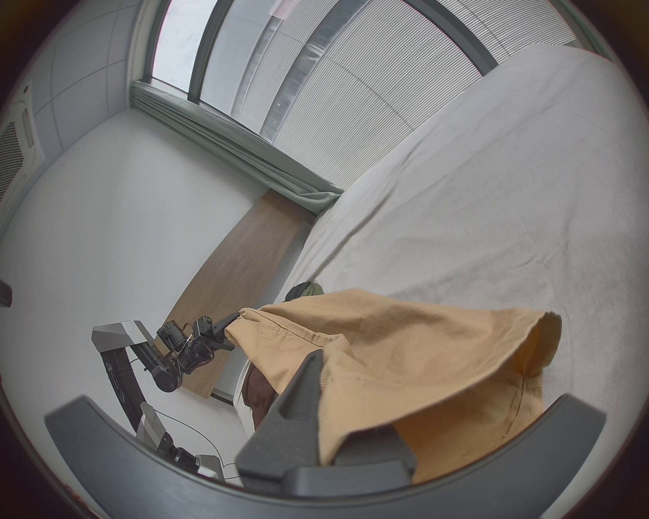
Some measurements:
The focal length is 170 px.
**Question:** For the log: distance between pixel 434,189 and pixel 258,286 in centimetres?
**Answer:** 100.4 centimeters

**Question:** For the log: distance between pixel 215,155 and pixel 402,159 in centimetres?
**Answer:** 152.4 centimeters

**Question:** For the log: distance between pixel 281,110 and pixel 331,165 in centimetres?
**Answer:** 54.0 centimeters

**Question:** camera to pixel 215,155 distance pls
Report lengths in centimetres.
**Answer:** 126.0 centimeters

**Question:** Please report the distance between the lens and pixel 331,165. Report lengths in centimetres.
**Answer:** 117.6 centimeters

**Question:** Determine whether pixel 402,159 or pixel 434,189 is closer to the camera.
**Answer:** Pixel 434,189

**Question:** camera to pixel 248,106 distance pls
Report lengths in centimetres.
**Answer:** 98.4 centimeters

